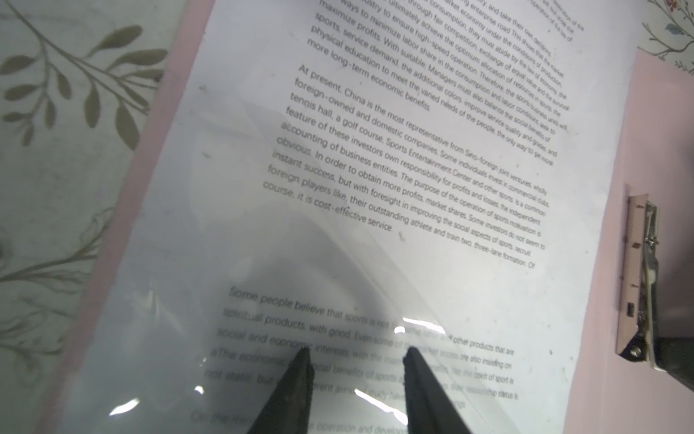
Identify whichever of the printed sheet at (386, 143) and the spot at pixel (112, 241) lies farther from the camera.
The printed sheet at (386, 143) is more distant.
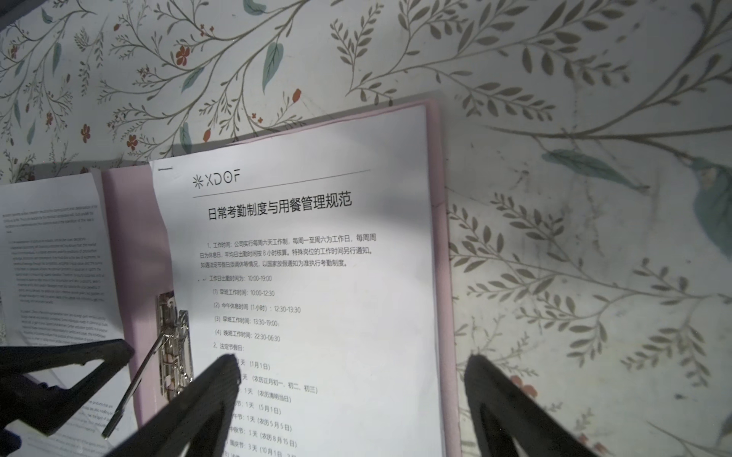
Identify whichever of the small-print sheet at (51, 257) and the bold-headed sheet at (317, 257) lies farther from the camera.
The small-print sheet is more distant.
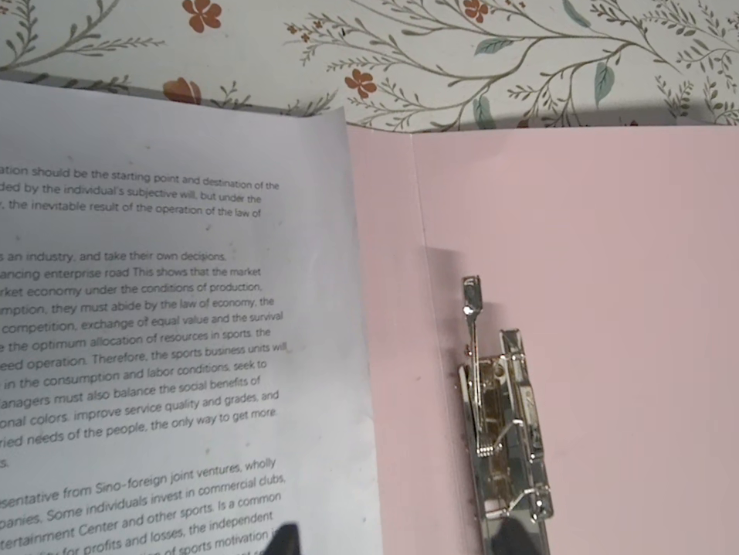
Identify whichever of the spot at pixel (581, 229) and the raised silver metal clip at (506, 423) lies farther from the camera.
The spot at pixel (581, 229) is more distant.
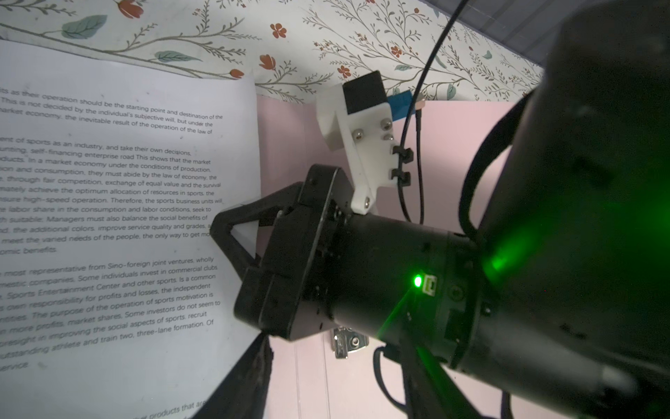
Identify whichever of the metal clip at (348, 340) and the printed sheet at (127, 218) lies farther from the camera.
The metal clip is more distant.
